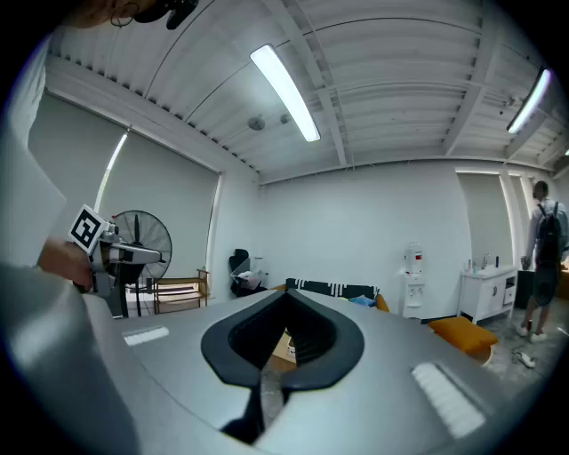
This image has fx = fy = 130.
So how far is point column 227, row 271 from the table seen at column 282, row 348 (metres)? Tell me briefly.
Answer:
Just about 1.82m.
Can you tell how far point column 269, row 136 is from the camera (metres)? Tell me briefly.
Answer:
About 1.89m from the camera.
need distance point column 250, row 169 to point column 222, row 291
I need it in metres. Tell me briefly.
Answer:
Just about 2.52m.
